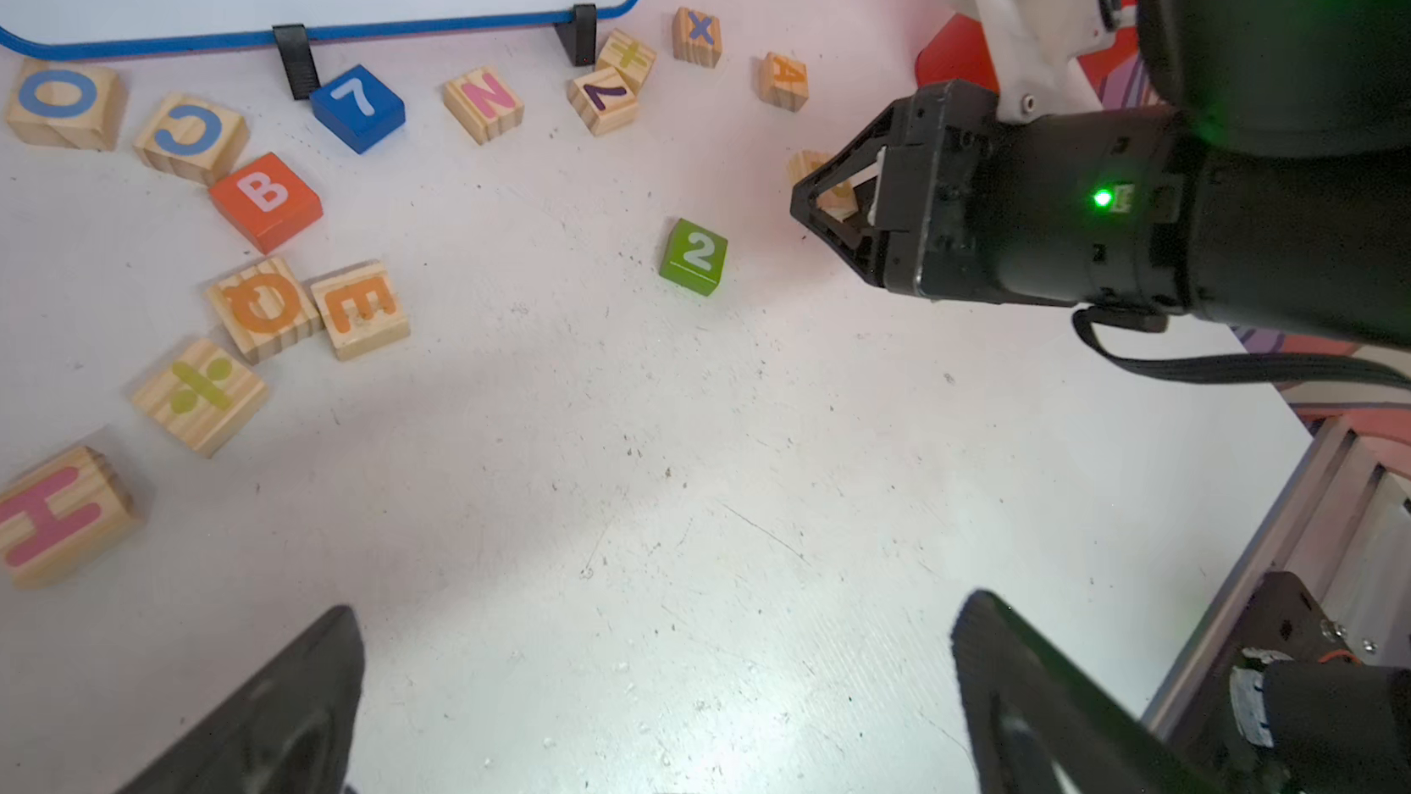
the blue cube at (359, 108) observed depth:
26.7 centimeters
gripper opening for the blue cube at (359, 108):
3.3 centimeters
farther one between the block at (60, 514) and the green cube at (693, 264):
The green cube
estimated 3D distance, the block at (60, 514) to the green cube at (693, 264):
25.6 centimeters
